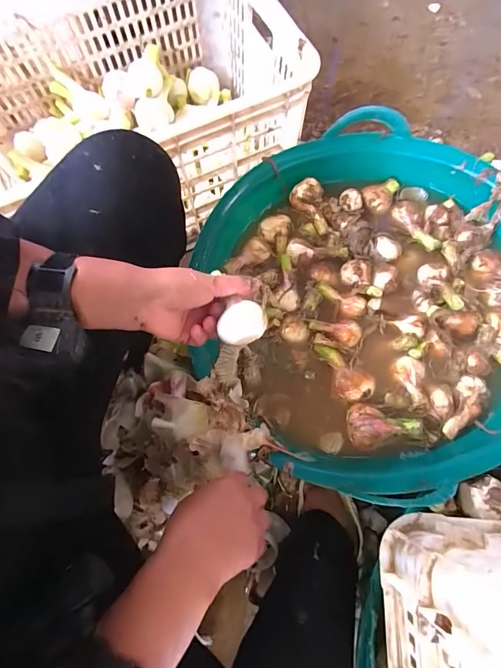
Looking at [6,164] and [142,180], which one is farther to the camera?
[6,164]

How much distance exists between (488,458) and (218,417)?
33.3cm

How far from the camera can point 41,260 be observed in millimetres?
326

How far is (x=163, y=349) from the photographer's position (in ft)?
1.886

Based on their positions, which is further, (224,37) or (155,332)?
(224,37)

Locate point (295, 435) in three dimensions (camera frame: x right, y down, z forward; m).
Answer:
(0.063, 0.144, 0.538)

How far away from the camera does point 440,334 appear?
567 mm

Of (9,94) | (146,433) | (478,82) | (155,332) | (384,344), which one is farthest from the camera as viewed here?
(478,82)

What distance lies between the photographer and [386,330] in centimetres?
58.1

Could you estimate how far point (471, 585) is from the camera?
0.835 feet

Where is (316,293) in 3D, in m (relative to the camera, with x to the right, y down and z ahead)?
(0.102, -0.065, 0.582)

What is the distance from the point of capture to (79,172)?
369 mm

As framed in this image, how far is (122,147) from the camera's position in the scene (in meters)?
0.373

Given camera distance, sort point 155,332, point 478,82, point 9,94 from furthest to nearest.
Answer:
1. point 478,82
2. point 9,94
3. point 155,332

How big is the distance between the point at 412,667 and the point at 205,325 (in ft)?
1.189

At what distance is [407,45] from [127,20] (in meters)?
0.648

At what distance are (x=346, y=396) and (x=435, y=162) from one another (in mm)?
408

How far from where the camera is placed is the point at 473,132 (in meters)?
0.804

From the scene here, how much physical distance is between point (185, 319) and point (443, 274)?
1.422 feet

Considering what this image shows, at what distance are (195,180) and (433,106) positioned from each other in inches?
24.36

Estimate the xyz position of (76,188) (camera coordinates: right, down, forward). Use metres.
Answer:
(-0.179, -0.149, 0.370)

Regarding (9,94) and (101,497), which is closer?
(101,497)

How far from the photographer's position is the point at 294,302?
23.05 inches
